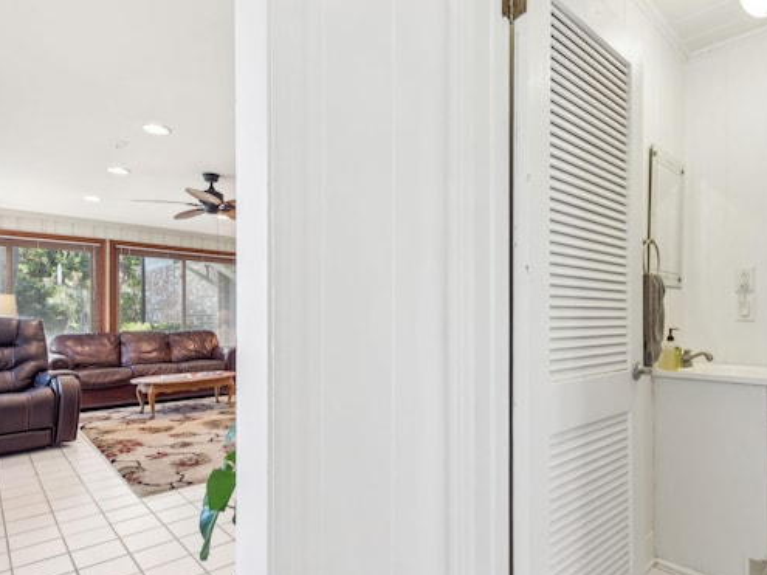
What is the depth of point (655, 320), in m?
1.934
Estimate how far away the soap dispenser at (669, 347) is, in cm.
216.4
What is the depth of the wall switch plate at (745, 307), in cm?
232.8
